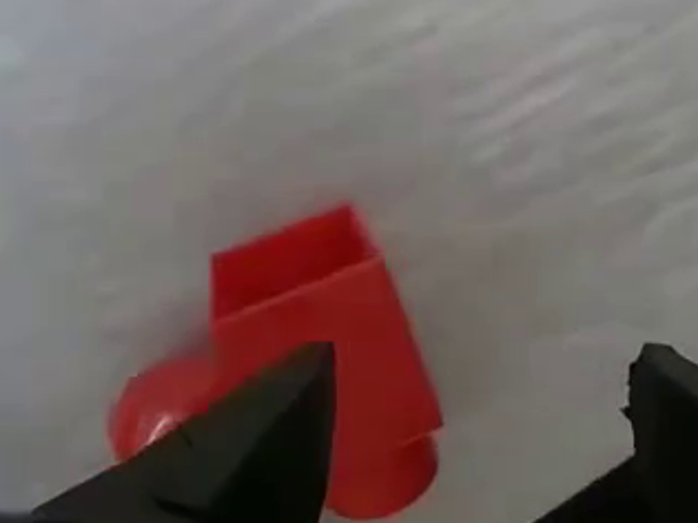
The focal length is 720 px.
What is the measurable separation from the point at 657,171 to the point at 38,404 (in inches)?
5.51

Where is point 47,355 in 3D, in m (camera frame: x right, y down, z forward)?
(-0.060, 0.019, 0.148)

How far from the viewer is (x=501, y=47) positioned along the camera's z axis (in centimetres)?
13.6

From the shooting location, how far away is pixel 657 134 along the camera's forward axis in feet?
0.487

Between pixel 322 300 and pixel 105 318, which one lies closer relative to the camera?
pixel 322 300

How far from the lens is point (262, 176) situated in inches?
5.49

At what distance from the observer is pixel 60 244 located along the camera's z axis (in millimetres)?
139

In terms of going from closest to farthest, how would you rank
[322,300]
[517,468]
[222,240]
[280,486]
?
[280,486] < [322,300] < [222,240] < [517,468]

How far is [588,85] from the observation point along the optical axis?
0.142 meters

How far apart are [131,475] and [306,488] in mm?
29

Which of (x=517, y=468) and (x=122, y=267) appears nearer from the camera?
(x=122, y=267)

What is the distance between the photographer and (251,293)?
137 mm

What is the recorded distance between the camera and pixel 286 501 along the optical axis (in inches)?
3.25

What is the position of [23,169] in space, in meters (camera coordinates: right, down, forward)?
(-0.059, -0.017, 0.132)

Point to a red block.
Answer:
[322, 329]

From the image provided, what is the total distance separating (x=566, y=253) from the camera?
157 mm

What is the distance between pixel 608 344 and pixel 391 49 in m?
0.088

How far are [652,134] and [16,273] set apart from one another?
0.430ft
